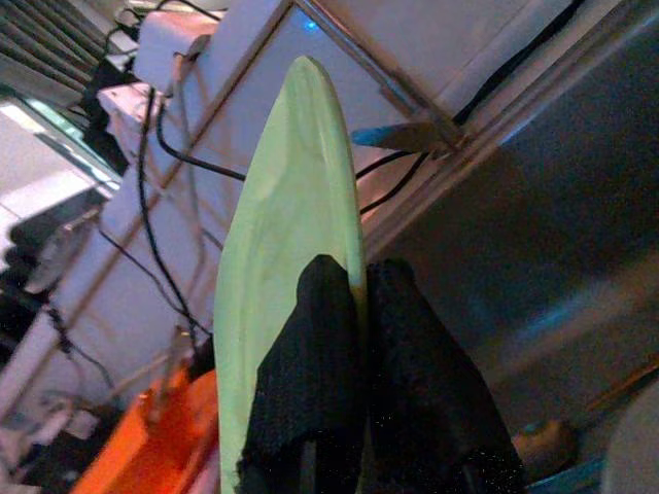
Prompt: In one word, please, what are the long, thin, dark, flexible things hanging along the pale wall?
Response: Cables

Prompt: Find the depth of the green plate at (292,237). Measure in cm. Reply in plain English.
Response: The camera is 17.0 centimetres from the green plate at (292,237).

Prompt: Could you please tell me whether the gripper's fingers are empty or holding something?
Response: The gripper's fingers are holding something.

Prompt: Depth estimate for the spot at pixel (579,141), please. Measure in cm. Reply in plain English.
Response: 31.6 centimetres from the camera.

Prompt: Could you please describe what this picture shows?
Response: A black gripper holds a thin, pale green object that looks like a plate seen nearly edge-on, in front of a pale wall with dark cables and beside a dark, shiny metal surface.

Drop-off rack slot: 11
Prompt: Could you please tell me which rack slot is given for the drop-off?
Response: Slot 11

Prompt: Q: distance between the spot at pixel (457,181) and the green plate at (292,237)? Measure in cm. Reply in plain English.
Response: About 22.5 centimetres apart.

